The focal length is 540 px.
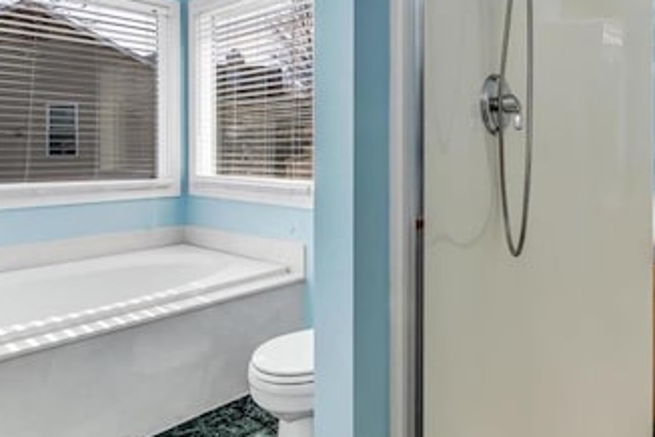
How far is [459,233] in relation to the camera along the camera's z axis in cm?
136

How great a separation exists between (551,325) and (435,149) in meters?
0.80

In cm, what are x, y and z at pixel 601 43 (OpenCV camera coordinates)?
(90, -57, 159)

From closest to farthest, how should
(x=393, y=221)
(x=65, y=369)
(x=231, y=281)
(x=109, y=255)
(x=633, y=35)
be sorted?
(x=393, y=221) → (x=633, y=35) → (x=65, y=369) → (x=231, y=281) → (x=109, y=255)

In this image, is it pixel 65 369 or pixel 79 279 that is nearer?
pixel 65 369

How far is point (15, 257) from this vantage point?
113 inches

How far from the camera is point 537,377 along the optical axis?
1.67 m

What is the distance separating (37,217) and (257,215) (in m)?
1.10

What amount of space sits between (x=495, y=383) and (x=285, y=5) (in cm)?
208

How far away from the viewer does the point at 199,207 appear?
3347 millimetres

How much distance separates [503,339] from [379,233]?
60 cm

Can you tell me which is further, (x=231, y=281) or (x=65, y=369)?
(x=231, y=281)

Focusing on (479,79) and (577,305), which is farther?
(577,305)

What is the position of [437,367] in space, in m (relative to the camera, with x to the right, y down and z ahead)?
(0.28, 0.36, 1.34)

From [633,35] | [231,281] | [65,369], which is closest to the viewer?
[633,35]

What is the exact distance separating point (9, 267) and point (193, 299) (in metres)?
1.11

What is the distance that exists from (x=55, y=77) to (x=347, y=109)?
238 centimetres

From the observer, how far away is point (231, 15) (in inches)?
118

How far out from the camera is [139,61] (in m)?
3.20

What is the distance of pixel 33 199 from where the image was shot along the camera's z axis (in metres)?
2.92

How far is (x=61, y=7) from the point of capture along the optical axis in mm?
2889

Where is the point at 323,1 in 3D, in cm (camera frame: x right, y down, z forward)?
(0, -49, 116)

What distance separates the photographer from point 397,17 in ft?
3.79
